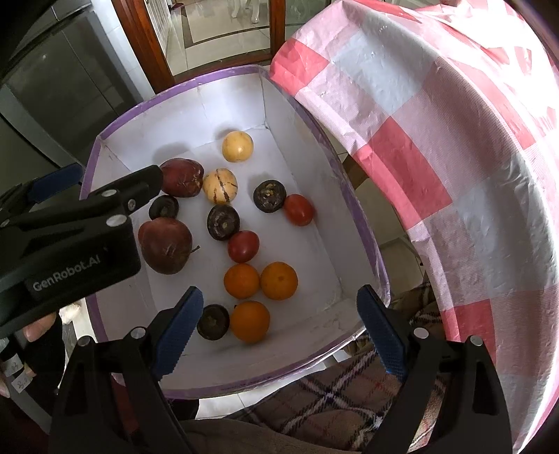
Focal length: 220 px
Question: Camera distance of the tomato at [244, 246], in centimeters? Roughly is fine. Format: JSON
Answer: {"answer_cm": 24}

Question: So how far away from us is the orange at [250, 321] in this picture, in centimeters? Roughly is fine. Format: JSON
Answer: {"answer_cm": 21}

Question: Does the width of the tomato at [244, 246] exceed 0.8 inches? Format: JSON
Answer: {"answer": true}

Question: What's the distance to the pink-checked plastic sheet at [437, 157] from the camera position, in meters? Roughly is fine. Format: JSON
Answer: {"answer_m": 0.08}

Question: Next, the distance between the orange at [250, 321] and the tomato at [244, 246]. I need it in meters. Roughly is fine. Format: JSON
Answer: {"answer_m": 0.08}

